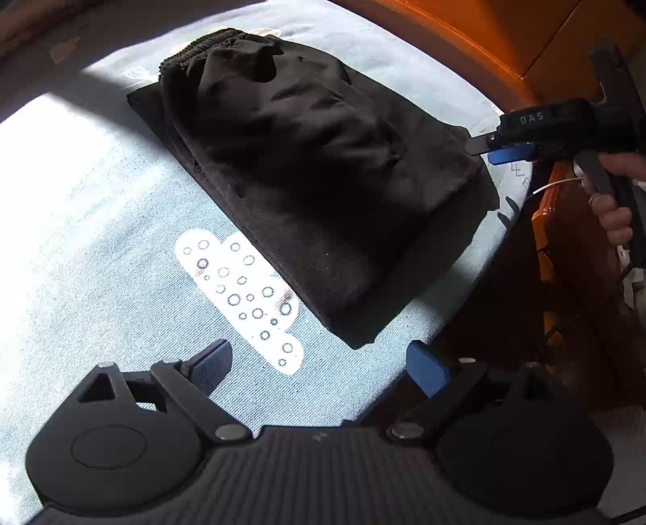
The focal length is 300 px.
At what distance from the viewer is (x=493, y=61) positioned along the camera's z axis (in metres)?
0.336

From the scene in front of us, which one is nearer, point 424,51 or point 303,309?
point 303,309

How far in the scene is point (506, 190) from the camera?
311 millimetres

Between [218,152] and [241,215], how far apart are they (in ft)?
0.198

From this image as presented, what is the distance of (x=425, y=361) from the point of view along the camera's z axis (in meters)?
0.112

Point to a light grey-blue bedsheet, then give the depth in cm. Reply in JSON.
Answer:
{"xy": [101, 249], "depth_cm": 21.8}

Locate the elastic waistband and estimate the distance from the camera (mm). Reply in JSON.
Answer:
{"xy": [194, 47], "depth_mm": 241}

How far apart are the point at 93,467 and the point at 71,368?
8.50 inches

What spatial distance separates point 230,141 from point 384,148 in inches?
5.18

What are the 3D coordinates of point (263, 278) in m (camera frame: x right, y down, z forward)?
(-0.043, 0.004, 0.232)

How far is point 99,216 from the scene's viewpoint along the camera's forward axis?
0.227 meters

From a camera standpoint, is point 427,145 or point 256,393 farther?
point 427,145

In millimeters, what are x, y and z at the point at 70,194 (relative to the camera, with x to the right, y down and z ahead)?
(-257, -82, 226)

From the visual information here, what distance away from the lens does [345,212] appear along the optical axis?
22.3 cm

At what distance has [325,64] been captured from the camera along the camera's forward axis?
272mm

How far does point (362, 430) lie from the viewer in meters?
0.061

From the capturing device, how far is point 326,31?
395mm

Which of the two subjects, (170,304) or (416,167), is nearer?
(170,304)

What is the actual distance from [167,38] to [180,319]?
46.6 centimetres
